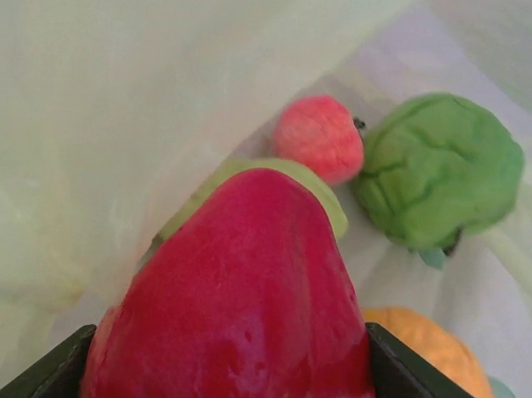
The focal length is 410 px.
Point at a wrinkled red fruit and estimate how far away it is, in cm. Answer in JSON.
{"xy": [231, 354], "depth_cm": 6.9}
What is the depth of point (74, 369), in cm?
7.8
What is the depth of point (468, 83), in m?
0.286
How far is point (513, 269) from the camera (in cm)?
24.6
